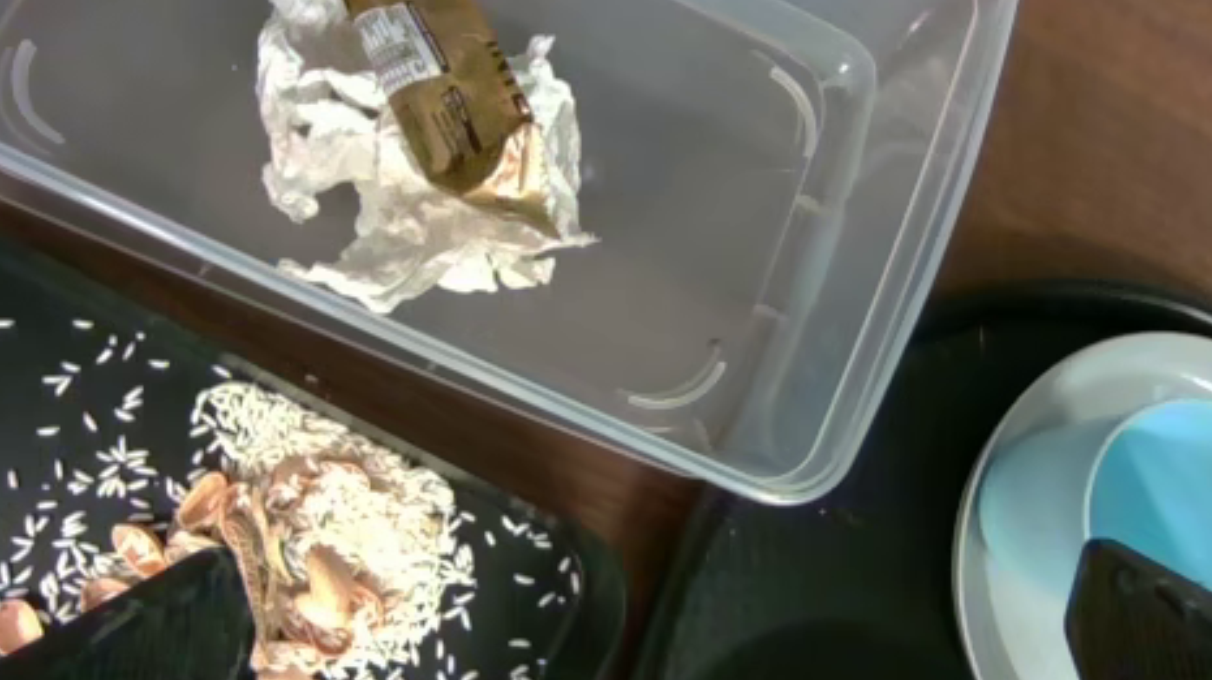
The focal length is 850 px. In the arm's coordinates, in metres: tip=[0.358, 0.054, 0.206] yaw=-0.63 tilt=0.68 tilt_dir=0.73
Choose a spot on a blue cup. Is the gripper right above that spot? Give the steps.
Blue cup: at (1171, 480)
Where the gripper would land: (562, 507)
Error right in the image ~ 0.203 m
Error up in the image ~ 0.010 m
Image right, in the arm's axes = (cos(yaw), sin(yaw)) = (cos(-0.63), sin(-0.63)) = (0.808, -0.589)
Image up, in the arm's axes = (-sin(yaw), cos(yaw)) = (0.589, 0.808)
Move = error right * image right + error up * image up = 0.203 * (0.808, -0.589) + 0.010 * (0.589, 0.808) = (0.170, -0.111) m
Target = tip + move = (0.358, 0.054) + (0.170, -0.111) = (0.528, -0.057) m
Length of the move = sqrt(0.170**2 + (-0.111)**2) = 0.203 m
Lined up (within 0.02 m)? 0.203 >= 0.02, so no
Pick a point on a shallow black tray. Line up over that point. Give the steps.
Shallow black tray: at (801, 652)
Where the gripper would land: (562, 507)
Error right in the image ~ 0.088 m
Error up in the image ~ -0.052 m
Image right, in the arm's axes = (cos(yaw), sin(yaw)) = (cos(-0.63), sin(-0.63)) = (0.808, -0.589)
Image up, in the arm's axes = (-sin(yaw), cos(yaw)) = (0.589, 0.808)
Move = error right * image right + error up * image up = 0.088 * (0.808, -0.589) + (-0.052) * (0.589, 0.808) = (0.040, -0.094) m
Target = tip + move = (0.358, 0.054) + (0.040, -0.094) = (0.398, -0.040) m
Length of the move = sqrt(0.040**2 + (-0.094)**2) = 0.102 m
Already lined up (within 0.02 m)? 0.102 >= 0.02, so no
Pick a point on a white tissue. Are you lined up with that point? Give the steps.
White tissue: at (436, 240)
Where the gripper would land: (562, 507)
Error right in the image ~ -0.044 m
Error up in the image ~ 0.082 m
Image right, in the arm's axes = (cos(yaw), sin(yaw)) = (cos(-0.63), sin(-0.63)) = (0.808, -0.589)
Image up, in the arm's axes = (-sin(yaw), cos(yaw)) = (0.589, 0.808)
Move = error right * image right + error up * image up = -0.044 * (0.808, -0.589) + 0.082 * (0.589, 0.808) = (0.013, 0.092) m
Target = tip + move = (0.358, 0.054) + (0.013, 0.092) = (0.371, 0.146) m
Length of the move = sqrt(0.013**2 + 0.092**2) = 0.093 m
Lined up (within 0.02 m)? 0.093 >= 0.02, so no
